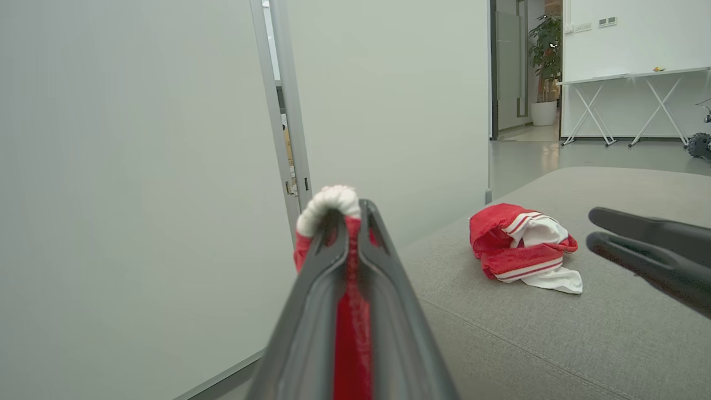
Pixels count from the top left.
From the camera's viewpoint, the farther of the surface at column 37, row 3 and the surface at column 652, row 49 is the surface at column 652, row 49.
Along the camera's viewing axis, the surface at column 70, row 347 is 52.9 cm out.
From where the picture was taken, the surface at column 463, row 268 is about 56.5 cm away.
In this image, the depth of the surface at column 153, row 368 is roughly 63.1 cm.
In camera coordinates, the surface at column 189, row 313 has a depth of 66.6 cm.
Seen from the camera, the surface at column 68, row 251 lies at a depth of 51.2 cm.
